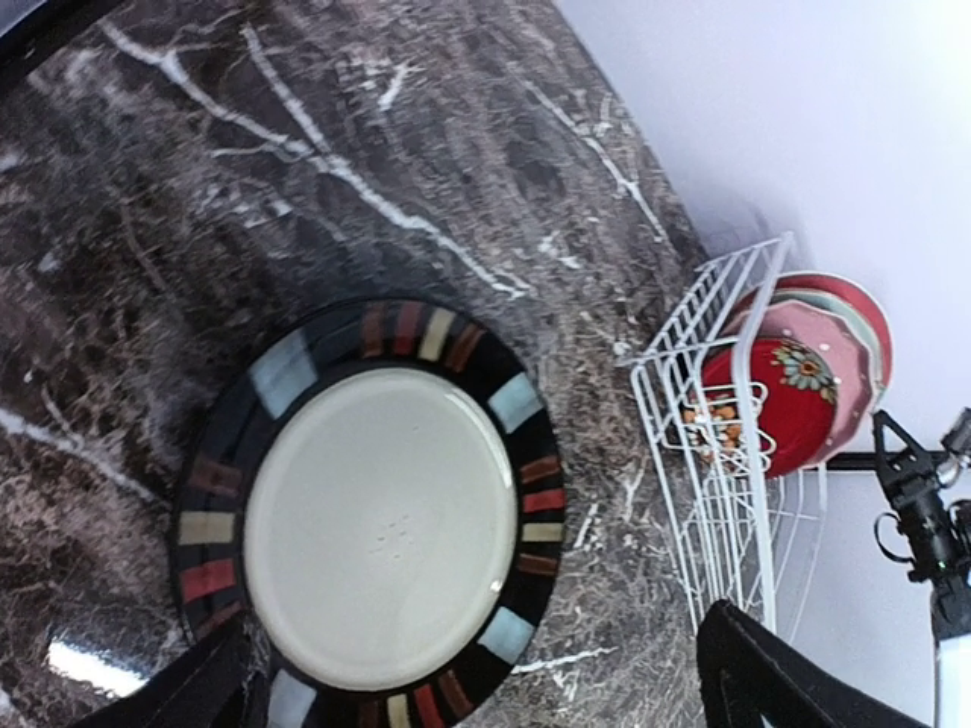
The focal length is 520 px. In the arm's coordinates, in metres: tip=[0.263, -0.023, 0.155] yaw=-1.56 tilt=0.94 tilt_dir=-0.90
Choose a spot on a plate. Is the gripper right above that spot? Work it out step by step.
Plate: pixel (372, 499)
Where the gripper would land: (242, 534)
Offset right in the image ≈ 0.065 m
Offset up in the image ≈ 0.008 m
Image right, in the arm's axes = (cos(yaw), sin(yaw)) = (cos(-1.56), sin(-1.56)) = (0.011, -1.000)
Image up, in the arm's axes = (-sin(yaw), cos(yaw)) = (1.000, 0.011)
Move = offset right × image right + offset up × image up = 0.065 × (0.011, -1.000) + 0.008 × (1.000, 0.011) = (0.009, -0.065) m
New position = tip + move = (0.263, -0.023) + (0.009, -0.065) = (0.272, -0.088) m
Length of the move = √(0.009² + (-0.065)²) = 0.066 m
Lined up (within 0.02 m)? 0.066 ≥ 0.02, so no
